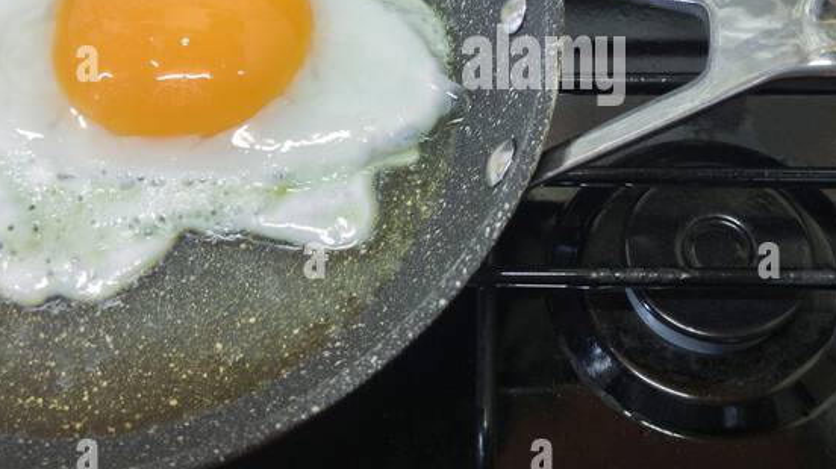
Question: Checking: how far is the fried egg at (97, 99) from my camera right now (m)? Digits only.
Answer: 0.364

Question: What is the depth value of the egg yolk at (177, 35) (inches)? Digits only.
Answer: 14.1

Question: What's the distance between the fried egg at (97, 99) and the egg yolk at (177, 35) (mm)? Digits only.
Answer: 23

